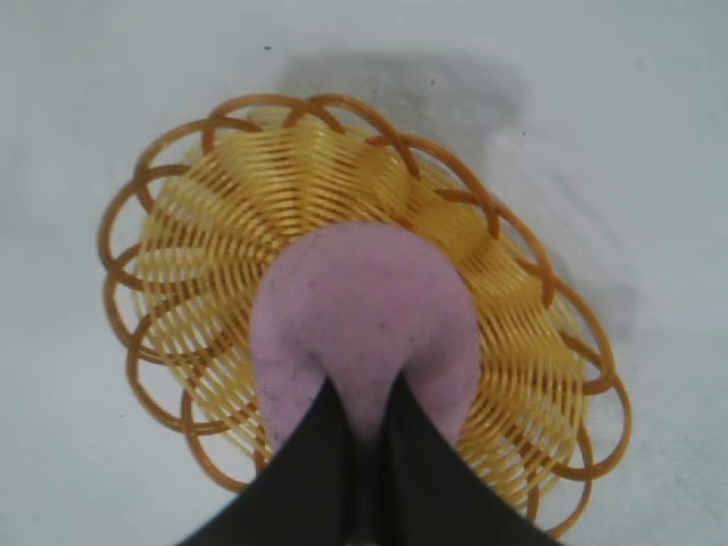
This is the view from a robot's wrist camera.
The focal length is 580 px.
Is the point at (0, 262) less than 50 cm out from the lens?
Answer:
yes
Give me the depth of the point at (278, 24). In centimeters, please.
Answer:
19.6
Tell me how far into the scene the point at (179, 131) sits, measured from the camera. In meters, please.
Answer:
0.159
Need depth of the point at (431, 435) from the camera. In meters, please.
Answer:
0.093
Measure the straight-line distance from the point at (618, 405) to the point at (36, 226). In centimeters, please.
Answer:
22.0
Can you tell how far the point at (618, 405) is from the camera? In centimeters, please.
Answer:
21.5
